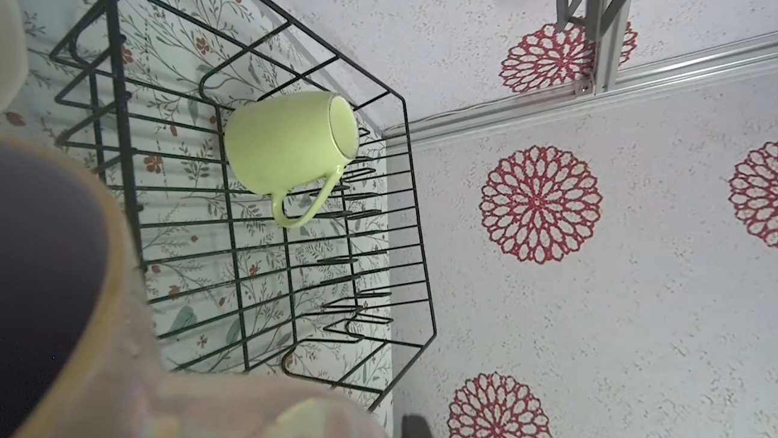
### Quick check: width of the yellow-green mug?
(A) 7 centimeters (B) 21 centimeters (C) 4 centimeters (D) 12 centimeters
D

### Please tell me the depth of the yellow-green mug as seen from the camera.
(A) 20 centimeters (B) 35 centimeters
B

